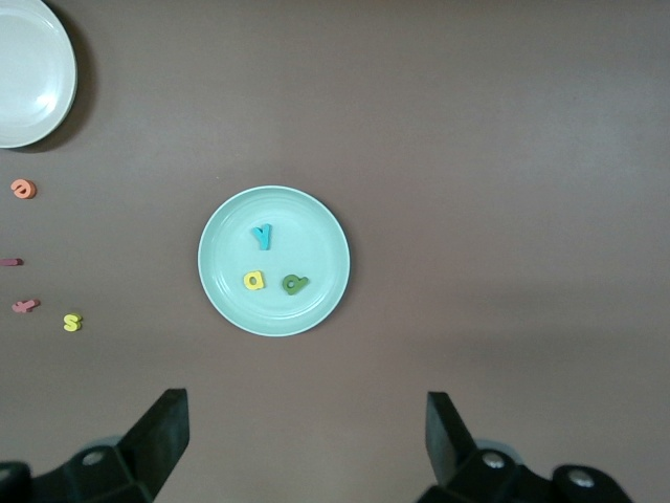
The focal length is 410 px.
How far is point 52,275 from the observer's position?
566 mm

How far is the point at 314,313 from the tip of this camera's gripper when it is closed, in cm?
38.3

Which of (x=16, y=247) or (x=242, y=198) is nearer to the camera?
(x=242, y=198)

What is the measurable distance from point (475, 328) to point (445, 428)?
46.7 cm

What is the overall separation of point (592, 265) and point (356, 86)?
393 mm

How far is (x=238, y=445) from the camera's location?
592mm

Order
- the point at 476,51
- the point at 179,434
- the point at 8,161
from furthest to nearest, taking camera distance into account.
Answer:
1. the point at 8,161
2. the point at 476,51
3. the point at 179,434

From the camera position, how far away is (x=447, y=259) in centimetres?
54.5

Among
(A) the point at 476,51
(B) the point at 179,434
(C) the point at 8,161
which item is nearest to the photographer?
(B) the point at 179,434

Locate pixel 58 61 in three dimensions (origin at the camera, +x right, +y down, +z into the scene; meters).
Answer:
(-0.361, -0.248, 0.519)

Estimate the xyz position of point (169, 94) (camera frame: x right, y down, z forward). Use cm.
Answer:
(-22.1, -20.8, 52.8)

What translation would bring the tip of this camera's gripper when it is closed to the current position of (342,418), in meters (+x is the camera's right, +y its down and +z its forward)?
(0.018, 0.178, 0.417)

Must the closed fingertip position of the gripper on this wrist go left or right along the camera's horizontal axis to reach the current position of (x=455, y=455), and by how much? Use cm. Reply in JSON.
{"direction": "right", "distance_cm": 4.4}

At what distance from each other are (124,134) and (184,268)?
196 mm

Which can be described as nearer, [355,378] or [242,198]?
[242,198]

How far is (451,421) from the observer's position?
0.123m

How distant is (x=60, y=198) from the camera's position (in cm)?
55.1

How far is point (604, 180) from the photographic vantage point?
1.721 feet

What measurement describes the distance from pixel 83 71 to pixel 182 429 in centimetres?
56.2

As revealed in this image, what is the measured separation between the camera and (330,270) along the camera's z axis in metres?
0.543

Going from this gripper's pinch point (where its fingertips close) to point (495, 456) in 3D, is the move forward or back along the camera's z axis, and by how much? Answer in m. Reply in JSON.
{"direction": "back", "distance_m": 0.060}

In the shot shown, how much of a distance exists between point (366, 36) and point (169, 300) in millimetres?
440

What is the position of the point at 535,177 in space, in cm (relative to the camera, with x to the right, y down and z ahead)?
(25.9, -9.9, 52.7)

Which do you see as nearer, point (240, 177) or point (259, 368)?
point (240, 177)

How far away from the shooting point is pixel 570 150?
52.1 centimetres

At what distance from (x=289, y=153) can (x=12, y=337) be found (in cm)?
48.3

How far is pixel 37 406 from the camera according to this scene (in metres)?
0.594
